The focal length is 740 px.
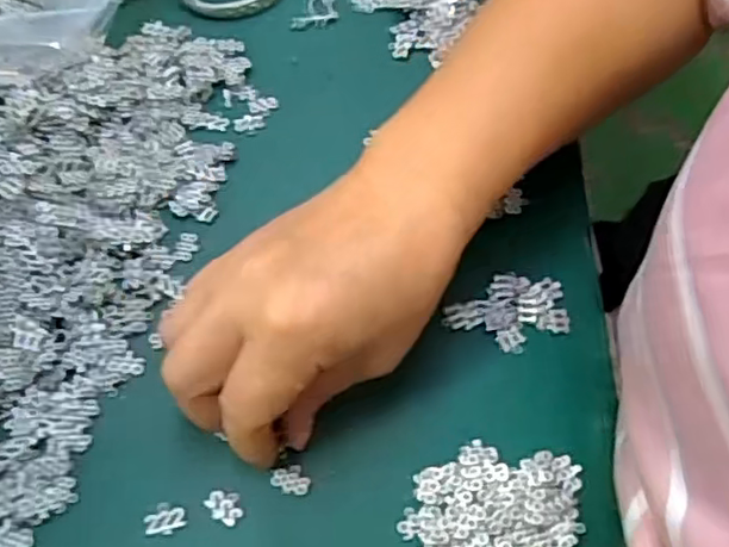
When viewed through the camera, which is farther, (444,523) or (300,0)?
(300,0)

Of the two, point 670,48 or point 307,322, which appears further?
point 670,48

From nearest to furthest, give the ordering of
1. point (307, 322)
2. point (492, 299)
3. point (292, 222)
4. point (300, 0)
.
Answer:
point (307, 322)
point (292, 222)
point (492, 299)
point (300, 0)

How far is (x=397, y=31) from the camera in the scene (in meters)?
0.398

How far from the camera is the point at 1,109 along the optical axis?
324mm

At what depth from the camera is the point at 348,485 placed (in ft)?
0.959

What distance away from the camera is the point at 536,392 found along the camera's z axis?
31.3cm

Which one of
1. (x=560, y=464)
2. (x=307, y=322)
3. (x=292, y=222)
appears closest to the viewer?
(x=307, y=322)

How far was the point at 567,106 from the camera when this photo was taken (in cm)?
29.1

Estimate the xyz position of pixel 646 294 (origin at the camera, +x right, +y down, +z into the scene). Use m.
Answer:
(0.095, 0.007, 0.258)

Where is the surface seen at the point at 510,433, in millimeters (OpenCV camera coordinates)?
(59, 65, 304)

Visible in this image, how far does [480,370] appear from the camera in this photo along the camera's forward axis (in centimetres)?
31.6

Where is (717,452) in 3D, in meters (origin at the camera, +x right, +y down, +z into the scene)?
(0.101, 0.051, 0.218)

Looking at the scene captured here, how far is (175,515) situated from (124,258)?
115mm

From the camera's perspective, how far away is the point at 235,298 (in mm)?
253

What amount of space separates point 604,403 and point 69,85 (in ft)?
0.924

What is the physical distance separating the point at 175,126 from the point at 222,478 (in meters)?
0.174

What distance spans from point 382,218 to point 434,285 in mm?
30

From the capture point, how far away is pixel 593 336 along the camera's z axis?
1.065ft

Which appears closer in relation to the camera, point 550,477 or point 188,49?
point 550,477

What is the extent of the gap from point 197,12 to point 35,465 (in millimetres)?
248

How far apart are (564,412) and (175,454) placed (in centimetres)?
15.9

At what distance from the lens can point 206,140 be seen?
0.364m
